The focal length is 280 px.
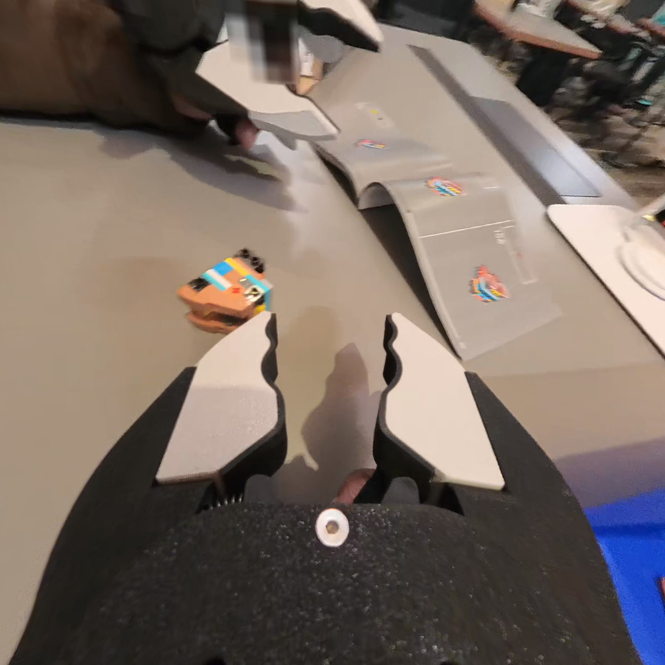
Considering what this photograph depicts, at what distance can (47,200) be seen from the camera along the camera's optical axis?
19.7 cm

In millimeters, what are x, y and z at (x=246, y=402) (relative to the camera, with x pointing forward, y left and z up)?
(79, 24, -20)

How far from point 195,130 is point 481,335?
0.318 metres

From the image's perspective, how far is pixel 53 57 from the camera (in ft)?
0.676

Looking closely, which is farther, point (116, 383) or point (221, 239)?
point (221, 239)

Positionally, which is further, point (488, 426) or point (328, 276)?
point (328, 276)

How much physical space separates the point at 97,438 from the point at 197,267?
0.116 meters

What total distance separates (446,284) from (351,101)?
0.313m

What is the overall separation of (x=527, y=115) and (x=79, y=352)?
697 millimetres

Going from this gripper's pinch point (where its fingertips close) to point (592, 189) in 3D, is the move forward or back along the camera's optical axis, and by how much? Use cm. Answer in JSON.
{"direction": "forward", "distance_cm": 24.8}

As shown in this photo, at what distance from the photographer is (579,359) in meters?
0.229

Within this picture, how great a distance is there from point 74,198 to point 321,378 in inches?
8.75

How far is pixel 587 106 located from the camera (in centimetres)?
300.0

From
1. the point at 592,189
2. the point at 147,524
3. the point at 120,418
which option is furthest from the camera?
the point at 592,189

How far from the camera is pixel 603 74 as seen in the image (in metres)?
2.543

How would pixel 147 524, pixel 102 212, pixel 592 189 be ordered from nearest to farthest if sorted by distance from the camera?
1. pixel 147 524
2. pixel 102 212
3. pixel 592 189

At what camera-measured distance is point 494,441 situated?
0.070 meters

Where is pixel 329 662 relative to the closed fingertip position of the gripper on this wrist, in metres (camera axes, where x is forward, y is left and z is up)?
(-0.108, 0.000, -0.052)

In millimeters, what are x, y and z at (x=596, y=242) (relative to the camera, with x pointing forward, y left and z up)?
(317, -299, 102)

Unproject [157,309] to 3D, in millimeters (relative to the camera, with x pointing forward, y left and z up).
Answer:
(175, 109, 14)

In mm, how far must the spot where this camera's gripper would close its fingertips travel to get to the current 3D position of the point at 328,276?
81

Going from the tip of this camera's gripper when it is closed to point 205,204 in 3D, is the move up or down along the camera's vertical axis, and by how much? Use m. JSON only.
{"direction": "up", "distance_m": 0.096}

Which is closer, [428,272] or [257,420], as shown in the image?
[257,420]

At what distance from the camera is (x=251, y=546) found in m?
0.047

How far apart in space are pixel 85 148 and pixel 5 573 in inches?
11.14

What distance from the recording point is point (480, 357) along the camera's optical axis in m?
0.210

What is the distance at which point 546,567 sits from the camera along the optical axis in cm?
4.9
